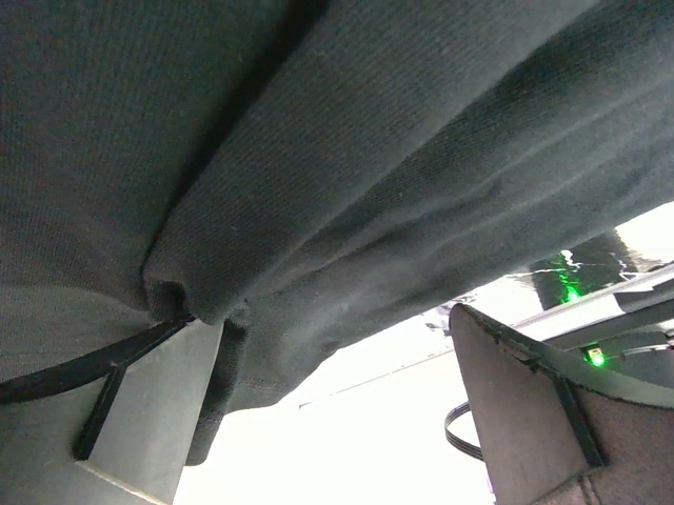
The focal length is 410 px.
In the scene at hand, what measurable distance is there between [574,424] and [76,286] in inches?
5.26

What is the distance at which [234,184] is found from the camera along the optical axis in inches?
3.77

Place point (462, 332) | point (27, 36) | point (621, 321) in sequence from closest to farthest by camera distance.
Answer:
point (27, 36) → point (462, 332) → point (621, 321)

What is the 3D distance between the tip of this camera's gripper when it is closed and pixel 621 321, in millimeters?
185

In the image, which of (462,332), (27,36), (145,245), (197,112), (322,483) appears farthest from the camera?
(322,483)

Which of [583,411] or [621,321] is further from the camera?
[621,321]

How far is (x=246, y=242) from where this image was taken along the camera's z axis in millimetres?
108

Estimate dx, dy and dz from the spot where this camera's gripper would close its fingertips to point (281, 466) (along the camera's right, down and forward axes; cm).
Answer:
(-5.7, 19.9, 27.3)

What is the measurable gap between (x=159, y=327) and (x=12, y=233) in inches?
1.69

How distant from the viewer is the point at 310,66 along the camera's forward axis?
7.6cm

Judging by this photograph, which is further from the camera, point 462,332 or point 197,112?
point 462,332

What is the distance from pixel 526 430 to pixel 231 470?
0.38 m

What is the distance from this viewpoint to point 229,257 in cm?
11.1

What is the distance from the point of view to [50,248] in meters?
0.11

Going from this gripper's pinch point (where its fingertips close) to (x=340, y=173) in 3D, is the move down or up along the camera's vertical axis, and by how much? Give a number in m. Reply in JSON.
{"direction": "up", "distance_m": 0.038}

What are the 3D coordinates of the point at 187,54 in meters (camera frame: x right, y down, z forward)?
(-0.027, -0.036, 0.073)

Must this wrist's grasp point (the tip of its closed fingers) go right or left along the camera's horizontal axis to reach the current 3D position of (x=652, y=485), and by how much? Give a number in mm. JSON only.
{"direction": "right", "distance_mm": 47}

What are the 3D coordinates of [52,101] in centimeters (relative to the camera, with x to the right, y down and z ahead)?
(-5.3, -2.9, 7.5)

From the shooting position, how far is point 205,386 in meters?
0.14

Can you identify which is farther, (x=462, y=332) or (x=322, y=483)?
(x=322, y=483)

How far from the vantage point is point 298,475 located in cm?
42.7

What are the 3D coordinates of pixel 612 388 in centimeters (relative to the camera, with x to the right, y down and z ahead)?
(4.9, 2.4, 7.2)

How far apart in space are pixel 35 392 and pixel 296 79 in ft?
0.23

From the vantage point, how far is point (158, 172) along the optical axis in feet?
0.31

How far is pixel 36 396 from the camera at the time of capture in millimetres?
62
